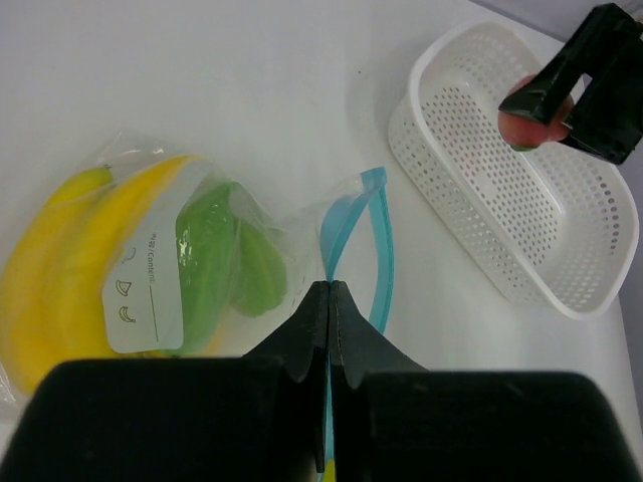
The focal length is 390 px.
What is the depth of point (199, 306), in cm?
24.4
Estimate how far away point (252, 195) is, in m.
0.385
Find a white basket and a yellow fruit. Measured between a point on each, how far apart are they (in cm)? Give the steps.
White basket: pixel (546, 218), depth ≈ 55.9 cm
Yellow fruit: pixel (27, 351), depth ≈ 21.8 cm
Gap across the image ≈ 49.2 cm
Depth gap = 55.9 - 21.8 = 34.1 cm
Straight-line distance = √(gap across the image² + depth gap²) = √(49.2² + 34.1²) = 59.9 cm
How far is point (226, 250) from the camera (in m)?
0.266
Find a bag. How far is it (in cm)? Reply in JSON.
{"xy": [151, 256], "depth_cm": 22.0}
